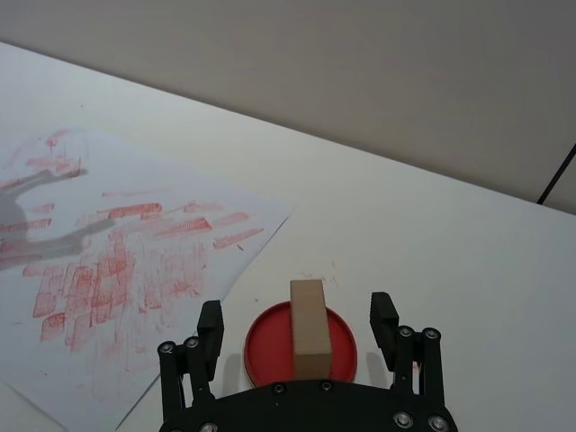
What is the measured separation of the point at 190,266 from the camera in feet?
0.81

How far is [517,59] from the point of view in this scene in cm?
29.9

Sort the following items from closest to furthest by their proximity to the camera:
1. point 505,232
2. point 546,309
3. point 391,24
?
point 546,309 → point 505,232 → point 391,24

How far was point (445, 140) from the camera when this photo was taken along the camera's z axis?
0.36 m

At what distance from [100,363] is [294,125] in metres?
0.31

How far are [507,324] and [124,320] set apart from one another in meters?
0.24

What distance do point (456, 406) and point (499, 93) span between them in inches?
10.60

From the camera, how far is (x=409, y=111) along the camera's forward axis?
35.7 centimetres

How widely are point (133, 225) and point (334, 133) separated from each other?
0.24m

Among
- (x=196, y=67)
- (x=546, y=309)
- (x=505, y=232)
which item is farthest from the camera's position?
(x=196, y=67)

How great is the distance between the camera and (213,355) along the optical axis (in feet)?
0.48

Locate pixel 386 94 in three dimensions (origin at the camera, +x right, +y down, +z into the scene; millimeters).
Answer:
(98, -123, 358)

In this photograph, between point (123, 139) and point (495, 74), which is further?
point (123, 139)

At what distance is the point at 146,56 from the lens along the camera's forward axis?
0.45 metres

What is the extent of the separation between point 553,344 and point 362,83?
274 mm

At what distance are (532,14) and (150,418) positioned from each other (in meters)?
0.39

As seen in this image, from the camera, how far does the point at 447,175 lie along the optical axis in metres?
0.38

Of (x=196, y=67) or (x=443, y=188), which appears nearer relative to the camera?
(x=443, y=188)

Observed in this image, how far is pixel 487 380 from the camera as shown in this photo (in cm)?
19.9

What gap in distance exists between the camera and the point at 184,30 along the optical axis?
1.353ft

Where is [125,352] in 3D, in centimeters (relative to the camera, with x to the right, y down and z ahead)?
(-9.3, 7.7, 19.8)

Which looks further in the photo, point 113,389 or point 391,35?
point 391,35

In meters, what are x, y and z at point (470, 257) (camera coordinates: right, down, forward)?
(0.139, 0.032, 0.270)
